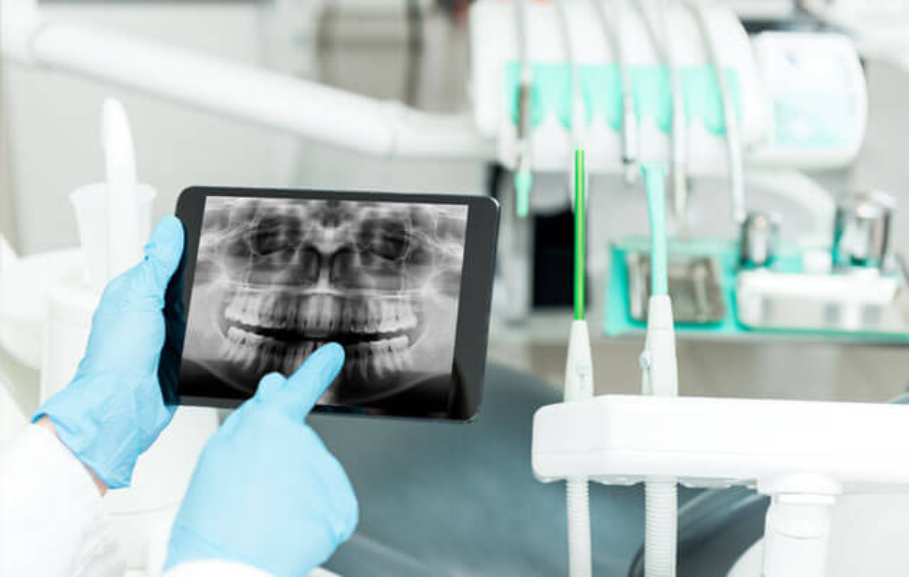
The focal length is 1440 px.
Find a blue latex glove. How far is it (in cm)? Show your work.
Position in the image: (121, 367)
Edge pixels: (95, 473), (168, 217)
Size in the image = sqrt((168 - 95)**2 + (473 - 217)**2) = 266 px
True size ~ 16.9 cm
Depth = focal length * true size / size in the image = 1440 * 16.9 / 266 = 91.5 cm
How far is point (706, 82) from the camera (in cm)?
119.0
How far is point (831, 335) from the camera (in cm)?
140.1
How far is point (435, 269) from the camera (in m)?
0.94
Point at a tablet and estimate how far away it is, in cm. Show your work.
Position in the image: (332, 294)
Edge pixels: (168, 294), (488, 300)
Size in the image = sqrt((488 - 168)**2 + (300 - 294)**2) = 320 px
True size ~ 20.9 cm
Depth = focal length * true size / size in the image = 1440 * 20.9 / 320 = 94.0 cm
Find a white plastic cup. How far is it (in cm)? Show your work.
Position in the image: (100, 228)
Edge pixels: (90, 286), (136, 185)
Size in the image = sqrt((136 - 90)**2 + (286 - 185)**2) = 111 px
True size ~ 7.7 cm
Depth = focal length * true size / size in the image = 1440 * 7.7 / 111 = 99.9 cm
